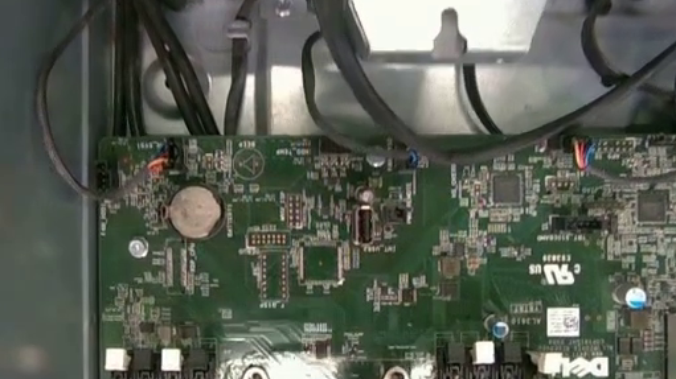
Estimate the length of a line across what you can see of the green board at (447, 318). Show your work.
Real size ~ 22.3 cm
Opposite edges: (101, 307), (662, 326)
Size in pixels = sqrt((662 - 101)**2 + (326 - 307)**2) = 561 px
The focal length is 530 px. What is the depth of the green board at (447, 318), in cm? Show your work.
Depth = focal length * real size / size in pixels = 530 * 22.3 / 561 = 21.1 cm
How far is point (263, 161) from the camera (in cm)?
20.8
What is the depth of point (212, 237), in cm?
20.8
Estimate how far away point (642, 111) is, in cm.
21.9
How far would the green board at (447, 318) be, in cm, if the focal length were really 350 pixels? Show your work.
Depth = focal length * real size / size in pixels = 350 * 22.3 / 561 = 13.9 cm
